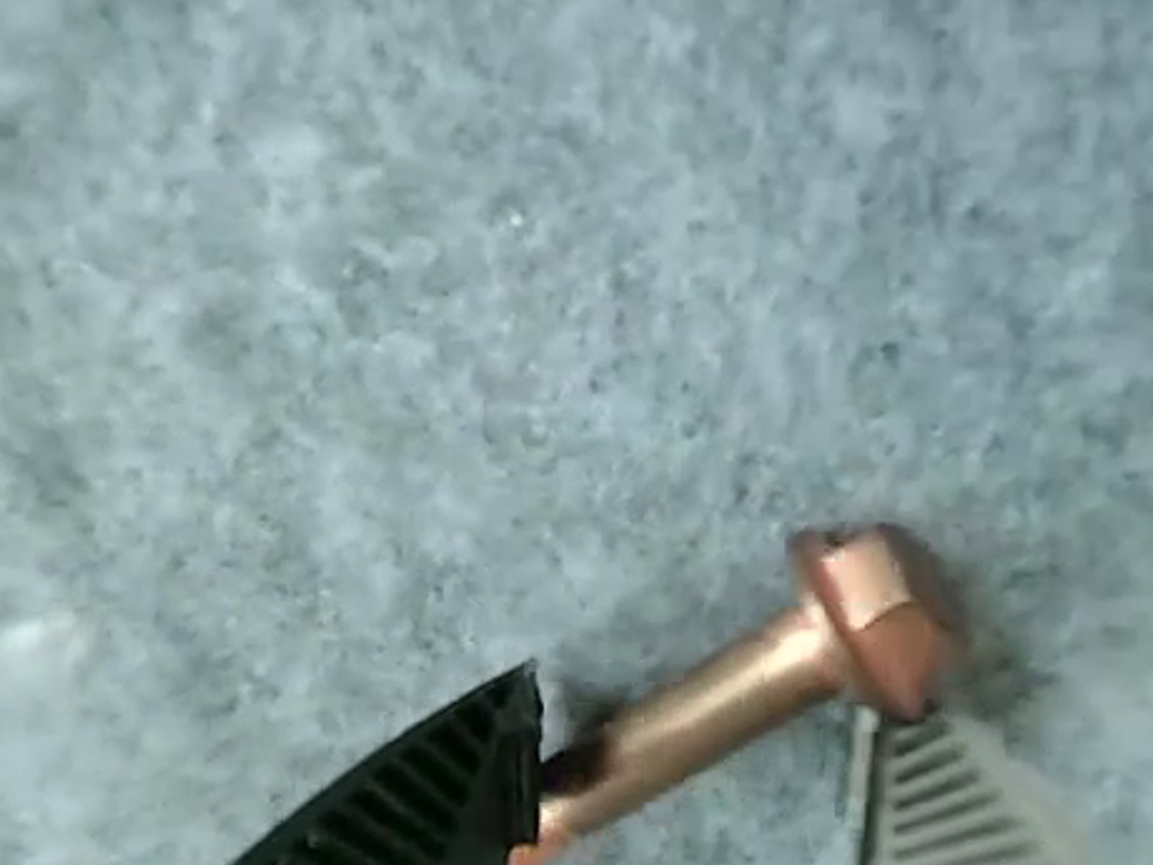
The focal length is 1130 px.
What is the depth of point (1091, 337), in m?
0.10
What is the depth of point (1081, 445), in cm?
10.9
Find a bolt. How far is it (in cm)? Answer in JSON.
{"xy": [730, 693], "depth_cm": 11.3}
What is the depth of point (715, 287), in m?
0.11
